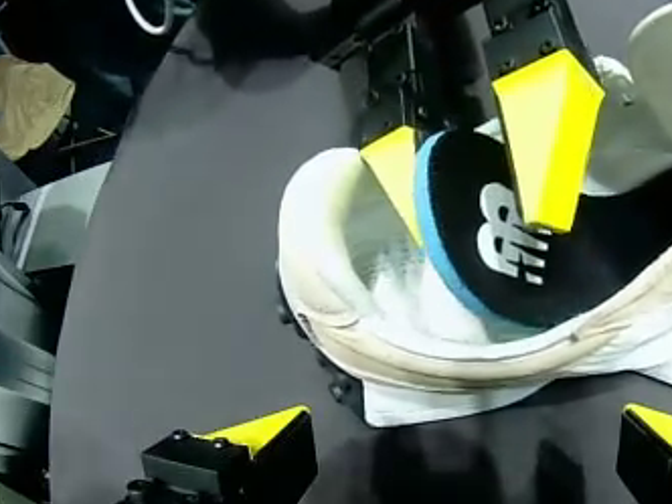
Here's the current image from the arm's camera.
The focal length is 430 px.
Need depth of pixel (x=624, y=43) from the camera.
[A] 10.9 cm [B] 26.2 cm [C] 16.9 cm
[B] 26.2 cm
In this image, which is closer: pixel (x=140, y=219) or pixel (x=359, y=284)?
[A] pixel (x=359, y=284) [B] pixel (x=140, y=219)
[A] pixel (x=359, y=284)
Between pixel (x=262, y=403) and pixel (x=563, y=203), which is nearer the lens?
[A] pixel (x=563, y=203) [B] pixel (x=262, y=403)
[A] pixel (x=563, y=203)
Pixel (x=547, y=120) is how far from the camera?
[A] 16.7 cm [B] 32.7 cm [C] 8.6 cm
[C] 8.6 cm
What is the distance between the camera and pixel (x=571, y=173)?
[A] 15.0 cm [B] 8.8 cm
[B] 8.8 cm
